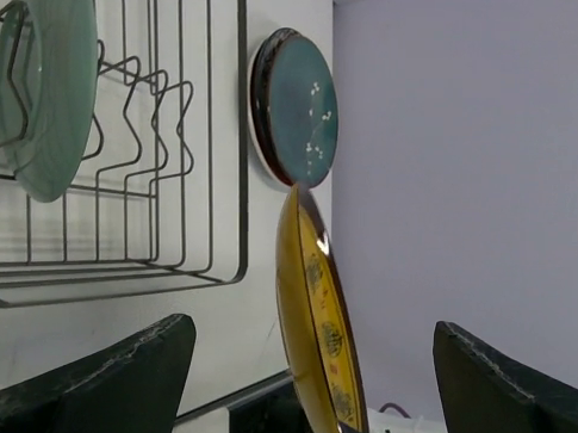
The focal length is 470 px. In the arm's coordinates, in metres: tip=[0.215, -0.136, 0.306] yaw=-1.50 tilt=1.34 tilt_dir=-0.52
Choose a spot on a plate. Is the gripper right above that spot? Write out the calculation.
Plate: at (49, 37)
Where the gripper would land: left of the image
Gap right in the image ≈ 0.027 m
Gap up in the image ≈ 0.148 m
Image right, in the arm's axes = (cos(yaw), sin(yaw)) = (cos(-1.50), sin(-1.50)) = (0.071, -0.997)
Image up, in the arm's axes = (-sin(yaw), cos(yaw)) = (0.997, 0.071)
Move = gap right × image right + gap up × image up = 0.027 × (0.071, -0.997) + 0.148 × (0.997, 0.071) = (0.149, -0.016) m
New position = tip + move = (0.215, -0.136) + (0.149, -0.016) = (0.364, -0.152) m
Distance to move = √(0.149² + (-0.016)²) = 0.150 m
Lined up (within 0.02 m)? 0.150 ≥ 0.02, so no
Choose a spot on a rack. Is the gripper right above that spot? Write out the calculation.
Rack: at (144, 222)
Where the gripper would land: left of the image
Gap right in the image ≈ 0.219 m
Gap up in the image ≈ 0.086 m
Image right, in the arm's axes = (cos(yaw), sin(yaw)) = (cos(-1.50), sin(-1.50)) = (0.071, -0.997)
Image up, in the arm's axes = (-sin(yaw), cos(yaw)) = (0.997, 0.071)
Move = gap right × image right + gap up × image up = 0.219 × (0.071, -0.997) + 0.086 × (0.997, 0.071) = (0.101, -0.212) m
New position = tip + move = (0.215, -0.136) + (0.101, -0.212) = (0.316, -0.348) m
Distance to move = √(0.101² + (-0.212)²) = 0.235 m
Lined up (within 0.02 m)? 0.235 ≥ 0.02, so no
